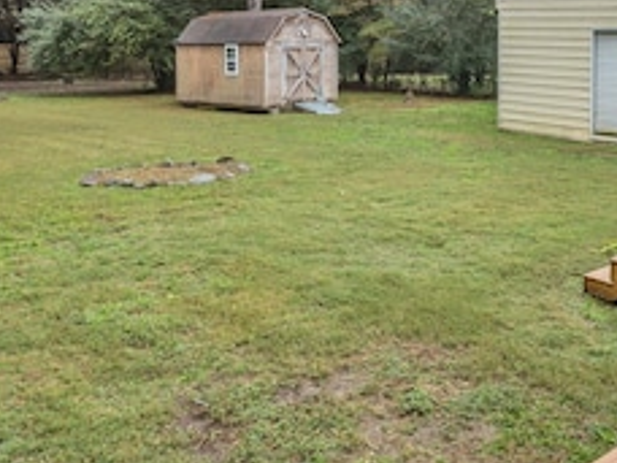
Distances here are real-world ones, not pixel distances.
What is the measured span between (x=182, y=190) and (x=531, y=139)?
5286 mm

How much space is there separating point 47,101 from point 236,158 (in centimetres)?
995

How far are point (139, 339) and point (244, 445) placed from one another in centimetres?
128

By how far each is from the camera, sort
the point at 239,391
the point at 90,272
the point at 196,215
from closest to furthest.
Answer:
the point at 239,391 < the point at 90,272 < the point at 196,215

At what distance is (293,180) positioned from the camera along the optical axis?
8.39 m

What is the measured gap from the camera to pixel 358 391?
346cm

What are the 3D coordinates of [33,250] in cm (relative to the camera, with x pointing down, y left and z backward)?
(8, 179, -604)

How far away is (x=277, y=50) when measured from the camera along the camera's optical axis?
15428 mm

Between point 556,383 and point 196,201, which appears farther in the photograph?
point 196,201

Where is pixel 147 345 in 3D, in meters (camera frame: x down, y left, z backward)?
(0.51, 0.71, -4.15)

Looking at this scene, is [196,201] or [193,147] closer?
[196,201]

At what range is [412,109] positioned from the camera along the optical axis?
1542cm

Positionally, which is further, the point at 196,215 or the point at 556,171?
the point at 556,171

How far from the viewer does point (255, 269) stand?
17.3ft

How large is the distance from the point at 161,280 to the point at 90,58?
1561cm

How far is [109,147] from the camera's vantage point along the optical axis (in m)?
11.1

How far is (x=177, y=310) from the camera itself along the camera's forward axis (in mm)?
4614

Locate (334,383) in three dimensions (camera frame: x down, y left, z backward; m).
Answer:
(0.63, -0.14, -3.56)

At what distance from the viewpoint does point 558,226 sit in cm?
594

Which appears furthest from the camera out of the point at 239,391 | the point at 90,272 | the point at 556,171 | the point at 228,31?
the point at 228,31

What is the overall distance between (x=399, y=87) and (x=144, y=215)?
1451 centimetres

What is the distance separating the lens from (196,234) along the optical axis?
6280 mm

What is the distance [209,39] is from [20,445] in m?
14.3
